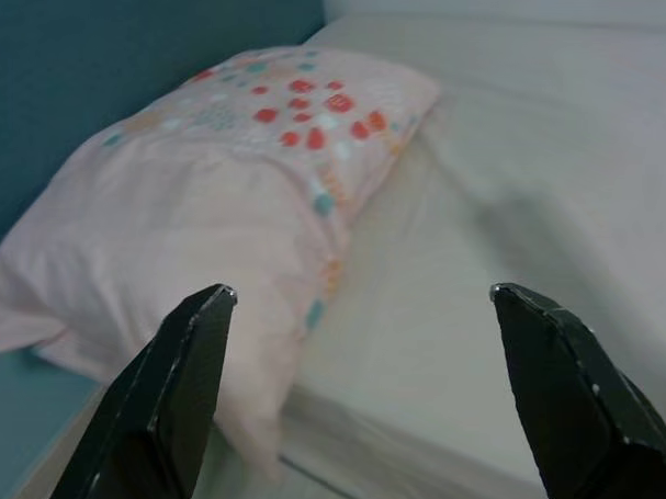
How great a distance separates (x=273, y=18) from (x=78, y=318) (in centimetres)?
65.4

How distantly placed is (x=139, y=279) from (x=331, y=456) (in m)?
0.320

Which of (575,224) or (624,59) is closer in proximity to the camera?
(575,224)

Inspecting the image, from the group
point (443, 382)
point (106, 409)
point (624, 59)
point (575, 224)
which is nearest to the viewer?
point (106, 409)

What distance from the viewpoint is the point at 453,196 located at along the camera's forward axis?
0.605 m

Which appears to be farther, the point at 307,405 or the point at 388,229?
the point at 388,229

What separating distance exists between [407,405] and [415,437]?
30mm

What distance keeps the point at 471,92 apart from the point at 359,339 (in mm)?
517

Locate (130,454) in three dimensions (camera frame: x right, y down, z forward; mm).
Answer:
(-30, 31, 66)

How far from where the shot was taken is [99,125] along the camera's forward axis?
0.585 metres

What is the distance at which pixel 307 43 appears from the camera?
3.069ft

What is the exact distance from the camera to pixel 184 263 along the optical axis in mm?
432

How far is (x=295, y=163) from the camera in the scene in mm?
508

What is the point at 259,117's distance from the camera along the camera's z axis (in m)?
0.556

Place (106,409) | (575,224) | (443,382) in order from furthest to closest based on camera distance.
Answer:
(575,224), (443,382), (106,409)

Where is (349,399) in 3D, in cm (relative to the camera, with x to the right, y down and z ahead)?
(1.7, 15.2, 45.0)

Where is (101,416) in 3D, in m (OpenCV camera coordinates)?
(-0.036, 0.026, 0.069)

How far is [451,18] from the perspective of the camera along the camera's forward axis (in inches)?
36.90

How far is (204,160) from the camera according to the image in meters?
0.506

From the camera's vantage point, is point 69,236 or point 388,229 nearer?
point 69,236

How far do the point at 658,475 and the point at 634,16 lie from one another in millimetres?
1050

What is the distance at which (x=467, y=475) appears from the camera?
417 mm

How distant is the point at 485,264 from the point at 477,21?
0.642 meters
